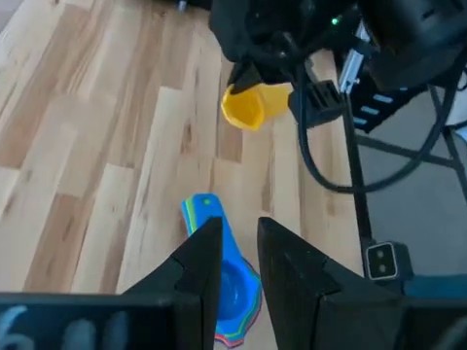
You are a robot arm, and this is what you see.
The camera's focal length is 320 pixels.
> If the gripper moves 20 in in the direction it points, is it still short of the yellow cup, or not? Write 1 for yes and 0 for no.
0
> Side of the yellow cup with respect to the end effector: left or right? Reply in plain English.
To bring the tool in line with the yellow cup, nudge it right.
